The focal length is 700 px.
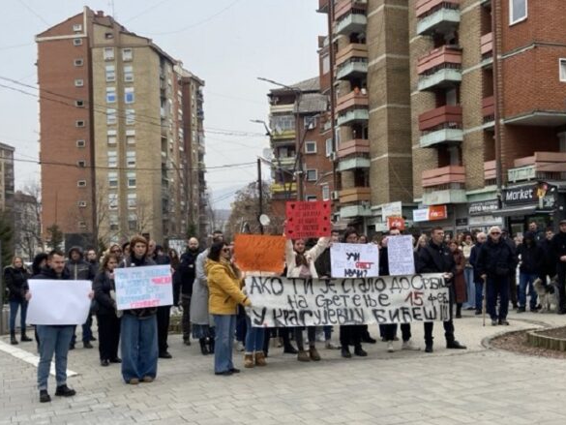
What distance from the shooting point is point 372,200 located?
50.0 meters

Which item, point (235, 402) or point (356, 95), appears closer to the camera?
point (235, 402)

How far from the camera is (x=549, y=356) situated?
1007 cm

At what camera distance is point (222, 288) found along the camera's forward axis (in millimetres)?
9916

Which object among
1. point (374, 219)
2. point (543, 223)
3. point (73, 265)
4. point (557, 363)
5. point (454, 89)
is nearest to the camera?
point (557, 363)

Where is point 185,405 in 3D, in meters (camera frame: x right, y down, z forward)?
(-1.10, 2.16, 7.95)

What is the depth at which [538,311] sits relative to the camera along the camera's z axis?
16300 millimetres

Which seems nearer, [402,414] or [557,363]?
[402,414]

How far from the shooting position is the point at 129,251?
1022cm

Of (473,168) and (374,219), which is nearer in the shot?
(473,168)

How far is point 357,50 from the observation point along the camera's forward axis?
49761 millimetres

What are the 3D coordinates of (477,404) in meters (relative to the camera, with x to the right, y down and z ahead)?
(2.05, 2.02, 7.35)

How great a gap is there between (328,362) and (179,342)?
450 centimetres

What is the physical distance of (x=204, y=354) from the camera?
12057 mm

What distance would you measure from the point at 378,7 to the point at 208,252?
40.6 metres

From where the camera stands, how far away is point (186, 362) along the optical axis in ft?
37.0

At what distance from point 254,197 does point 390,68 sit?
33850 millimetres

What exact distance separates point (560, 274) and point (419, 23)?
29487 millimetres

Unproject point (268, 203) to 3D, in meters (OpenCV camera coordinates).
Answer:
(-1.51, -0.91, 74.03)

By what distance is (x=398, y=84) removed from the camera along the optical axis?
47398mm

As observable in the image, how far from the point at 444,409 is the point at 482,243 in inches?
303

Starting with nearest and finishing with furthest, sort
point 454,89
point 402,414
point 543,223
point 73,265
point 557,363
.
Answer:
point 402,414 < point 557,363 < point 73,265 < point 543,223 < point 454,89

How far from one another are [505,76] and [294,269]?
92.1ft
